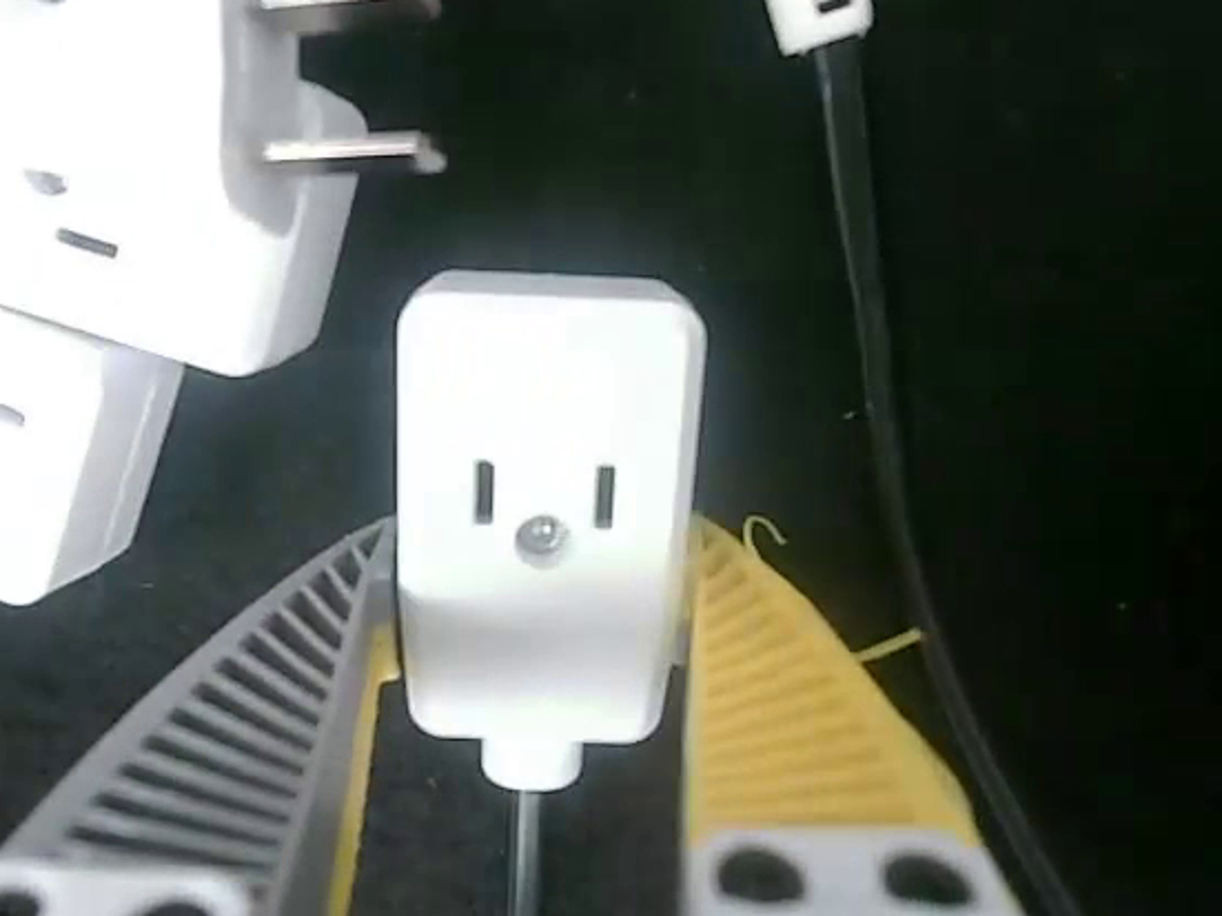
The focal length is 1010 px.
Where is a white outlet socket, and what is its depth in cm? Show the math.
Location: (546, 422)
Endpoints: (398, 607), (686, 620)
Apparent span = sqrt((686 - 398)^2 + (620 - 607)^2) = 288 px
True span: about 3.3 cm
Distance from the camera = focal length * true span / apparent span = 1010 * 3.3 / 288 = 11.6 cm
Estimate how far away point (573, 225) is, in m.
0.122
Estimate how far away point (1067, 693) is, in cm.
12.6
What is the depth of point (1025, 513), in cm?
12.2
